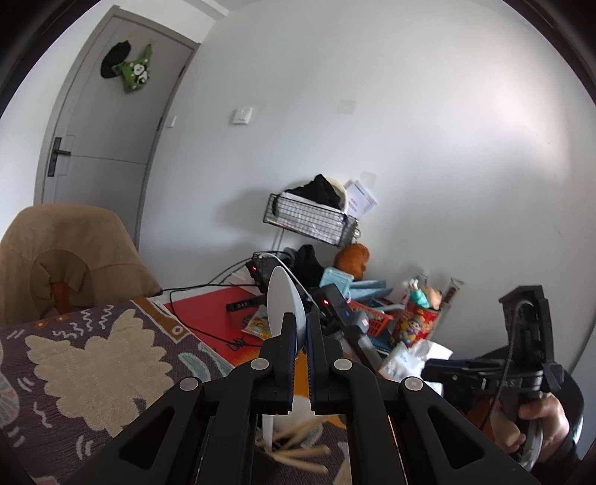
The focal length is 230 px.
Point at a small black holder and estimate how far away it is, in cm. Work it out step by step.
Pixel: (311, 219)
Edges: (305, 235), (316, 203)
Span in pixels = √((316 - 305)² + (235 - 203)²) = 34 px
Actual span ≈ 8.9 cm
Distance from the camera = focal length × actual span / span in pixels = 230 × 8.9 / 34 = 60.2 cm
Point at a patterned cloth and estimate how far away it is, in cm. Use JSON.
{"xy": [129, 366], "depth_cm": 23.8}
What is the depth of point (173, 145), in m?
1.097
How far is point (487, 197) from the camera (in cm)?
49.3
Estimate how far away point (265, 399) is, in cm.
6.6
